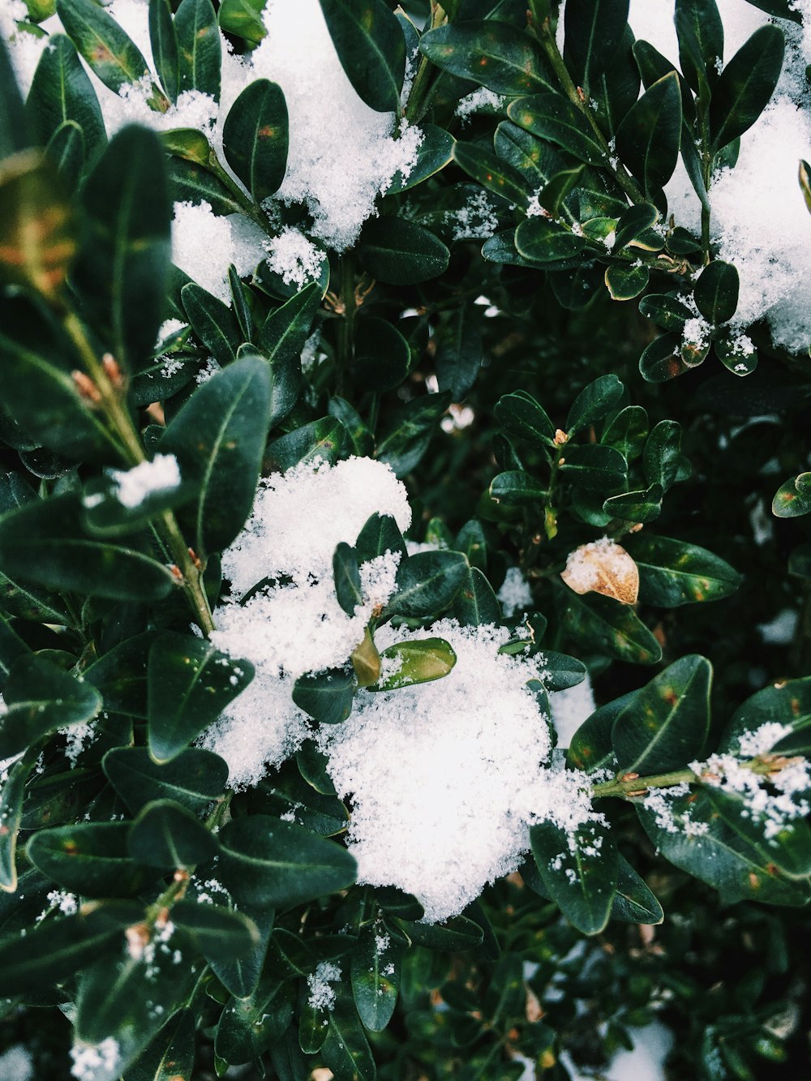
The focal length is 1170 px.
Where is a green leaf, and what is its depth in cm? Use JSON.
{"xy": [126, 243], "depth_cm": 10.8}
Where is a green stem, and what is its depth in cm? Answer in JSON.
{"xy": [133, 458], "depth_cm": 12.4}
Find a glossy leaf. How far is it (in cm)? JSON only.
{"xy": [223, 448], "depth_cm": 13.2}
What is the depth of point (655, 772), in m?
0.154
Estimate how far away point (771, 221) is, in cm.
17.1
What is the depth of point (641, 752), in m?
0.150
